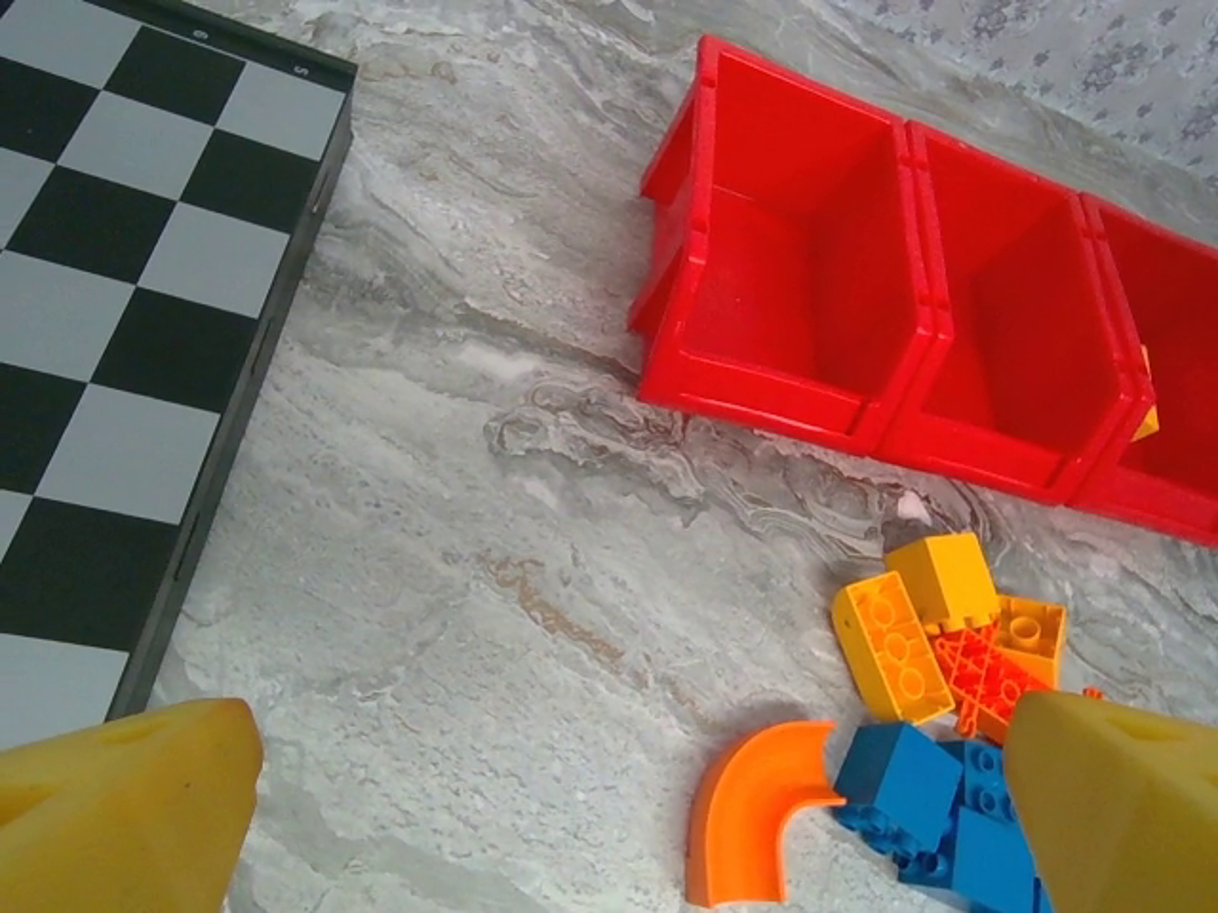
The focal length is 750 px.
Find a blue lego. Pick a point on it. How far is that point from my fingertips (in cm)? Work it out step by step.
Where the fingertips would meet: pixel (628, 738), depth ≈ 9.3 cm
Blue lego: pixel (899, 780), depth ≈ 29.2 cm
Forward = object depth − fingertip depth = 29.2 − 9.3 = 19.9 cm
Right of the fingertips ≈ 11.0 cm
Down from the fingertips ≈ 9.2 cm
Straight-line distance = √(forward² + right² + down²) = √(19.9² + 11.0² + 9.2²) = 24.5 cm
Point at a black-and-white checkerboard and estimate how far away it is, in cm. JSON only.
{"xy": [176, 141], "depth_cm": 28.2}
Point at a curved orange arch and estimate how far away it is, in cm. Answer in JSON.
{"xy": [767, 778], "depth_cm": 29.3}
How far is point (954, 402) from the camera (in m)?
0.434
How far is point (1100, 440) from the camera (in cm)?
37.8
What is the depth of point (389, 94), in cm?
38.0
